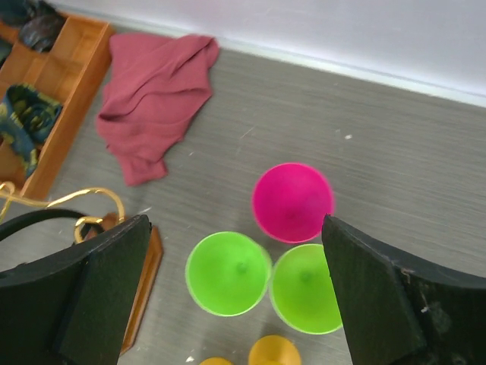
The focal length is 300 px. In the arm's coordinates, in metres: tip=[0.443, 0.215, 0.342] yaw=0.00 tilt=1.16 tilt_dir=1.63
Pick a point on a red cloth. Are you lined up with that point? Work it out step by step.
Red cloth: at (159, 87)
Spot straight below the gripper: (259, 247)
Gap right in the picture ≈ -0.175 m
Gap up in the picture ≈ 0.286 m
Picture right, in the arm's axes = (cos(yaw), sin(yaw)) = (cos(0.00), sin(0.00)) = (1.000, 0.000)
Picture up, in the arm's axes = (-sin(yaw), cos(yaw)) = (0.000, 1.000)
Move = gap right × picture right + gap up × picture up = -0.175 × (1.000, 0.000) + 0.286 × (0.000, 1.000) = (-0.175, 0.286) m
New position = tip + move = (0.443, 0.215) + (-0.175, 0.286) = (0.268, 0.501) m
Distance to move = √((-0.175)² + 0.286²) = 0.335 m
Lined up (within 0.02 m)? 0.335 ≥ 0.02, so no
